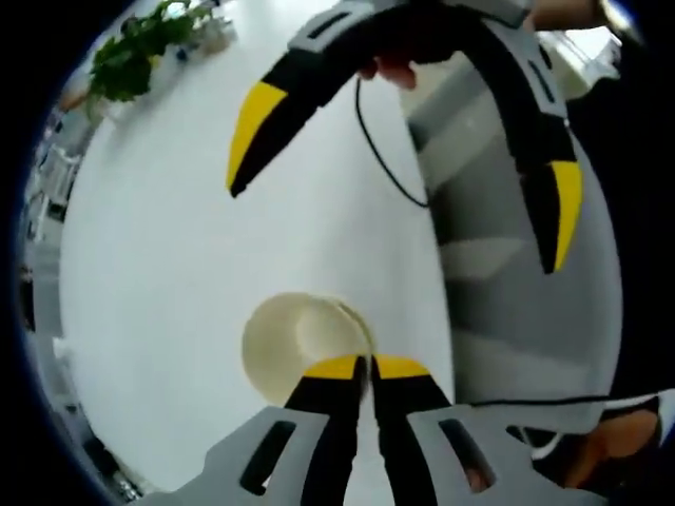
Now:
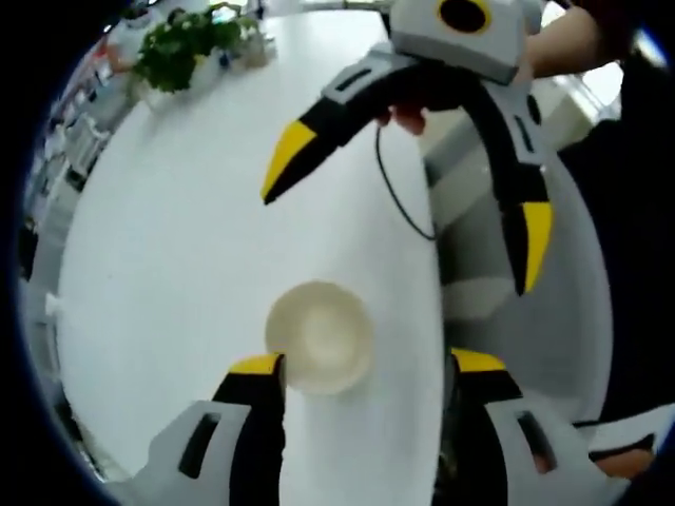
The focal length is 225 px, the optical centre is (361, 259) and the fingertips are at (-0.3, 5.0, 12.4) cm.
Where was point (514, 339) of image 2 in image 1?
[518, 301]
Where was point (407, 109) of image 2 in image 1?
[395, 60]
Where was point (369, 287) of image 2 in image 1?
[363, 268]
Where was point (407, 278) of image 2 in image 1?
[404, 253]
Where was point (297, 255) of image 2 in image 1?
[281, 245]
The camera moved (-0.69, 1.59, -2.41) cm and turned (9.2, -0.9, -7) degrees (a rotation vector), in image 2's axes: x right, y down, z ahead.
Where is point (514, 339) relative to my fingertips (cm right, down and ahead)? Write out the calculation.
Same point in image 1: (518, 301)
Lens distortion: too large to triangulate
Depth ≈ 20.1 cm
Right of the camera ≈ 17.4 cm
Down from the camera ≈ 9.1 cm
From the fingertips = (right, down, depth) − fingertips = (17.4, 9.1, 20.1) − (-0.3, 5.0, 12.4) = (17.7, 4.1, 7.7) cm
Between the fingers? no
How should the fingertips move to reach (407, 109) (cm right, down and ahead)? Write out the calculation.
Same point in image 1: (395, 60)
Lens distortion: too large to triangulate
Depth ≈ 15.1 cm
Right of the camera ≈ 3.8 cm
Down from the camera ≈ -12.3 cm
From the fingertips = (right, down, depth) − fingertips = (3.8, -12.3, 15.1) − (-0.3, 5.0, 12.4) = (4.1, -17.3, 2.7) cm
Between the fingers? no
